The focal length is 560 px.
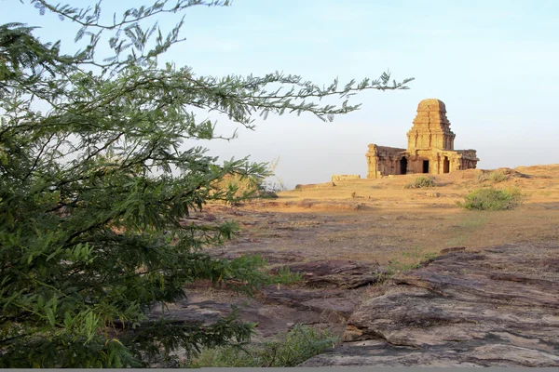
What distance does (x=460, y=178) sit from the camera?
3303 cm

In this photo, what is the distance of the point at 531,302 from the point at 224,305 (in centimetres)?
282

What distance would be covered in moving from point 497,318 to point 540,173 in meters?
32.7

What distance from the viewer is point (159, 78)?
10.2ft

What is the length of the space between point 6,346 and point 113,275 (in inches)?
25.3

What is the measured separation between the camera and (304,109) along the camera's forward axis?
3299 mm

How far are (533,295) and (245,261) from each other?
316 centimetres

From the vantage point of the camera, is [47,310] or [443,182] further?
[443,182]

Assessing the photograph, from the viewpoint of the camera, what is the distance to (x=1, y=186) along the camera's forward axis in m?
2.76

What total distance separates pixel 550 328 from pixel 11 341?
138 inches

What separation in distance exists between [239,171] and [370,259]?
628cm

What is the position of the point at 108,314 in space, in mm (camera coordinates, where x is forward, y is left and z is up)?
(2367, 726, -548)

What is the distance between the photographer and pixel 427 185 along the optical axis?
98.3 ft

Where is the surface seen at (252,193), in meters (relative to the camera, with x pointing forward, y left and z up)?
(2.54, 0.13, -0.04)

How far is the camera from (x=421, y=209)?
18422 mm

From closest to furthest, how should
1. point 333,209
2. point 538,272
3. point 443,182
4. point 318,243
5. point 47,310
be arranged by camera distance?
point 47,310, point 538,272, point 318,243, point 333,209, point 443,182

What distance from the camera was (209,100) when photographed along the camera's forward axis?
3.35 meters

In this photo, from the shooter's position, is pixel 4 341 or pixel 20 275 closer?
pixel 20 275

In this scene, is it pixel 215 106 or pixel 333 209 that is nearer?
pixel 215 106

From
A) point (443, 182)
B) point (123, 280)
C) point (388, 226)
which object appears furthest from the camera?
point (443, 182)

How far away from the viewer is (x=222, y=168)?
2.54m

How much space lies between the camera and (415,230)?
41.1ft

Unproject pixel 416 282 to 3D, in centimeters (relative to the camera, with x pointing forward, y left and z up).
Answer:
(521, -129, -90)
